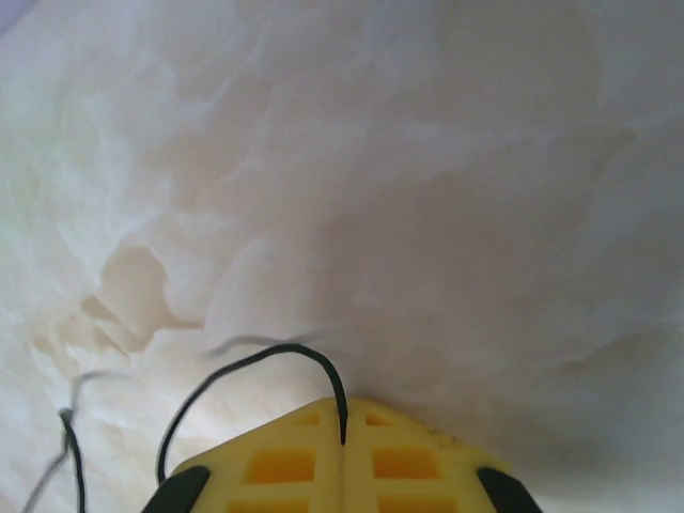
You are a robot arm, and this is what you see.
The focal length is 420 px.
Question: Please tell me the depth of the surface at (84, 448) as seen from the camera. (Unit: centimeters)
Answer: 15.1 centimeters.

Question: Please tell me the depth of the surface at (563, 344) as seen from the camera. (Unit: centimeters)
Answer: 7.0 centimeters.

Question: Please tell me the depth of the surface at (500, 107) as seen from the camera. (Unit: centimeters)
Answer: 6.3 centimeters.

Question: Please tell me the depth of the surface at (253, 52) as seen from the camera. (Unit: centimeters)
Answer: 7.6 centimeters.

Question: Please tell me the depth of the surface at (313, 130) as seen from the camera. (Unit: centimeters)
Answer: 7.6 centimeters.

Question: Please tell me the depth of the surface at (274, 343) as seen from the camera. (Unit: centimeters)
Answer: 9.7 centimeters.

